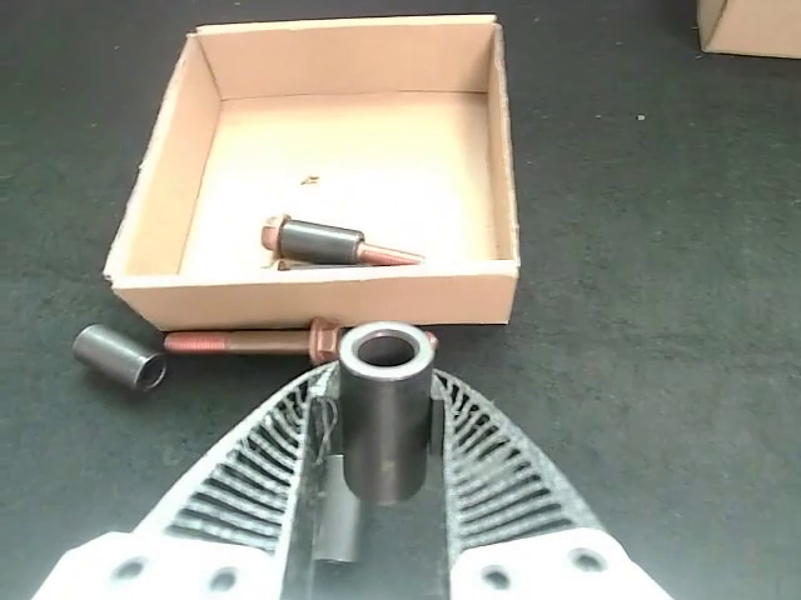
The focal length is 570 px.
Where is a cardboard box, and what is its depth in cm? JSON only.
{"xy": [359, 124], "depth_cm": 31.4}
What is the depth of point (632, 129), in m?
0.302
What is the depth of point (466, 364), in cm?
24.0
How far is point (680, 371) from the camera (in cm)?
23.1
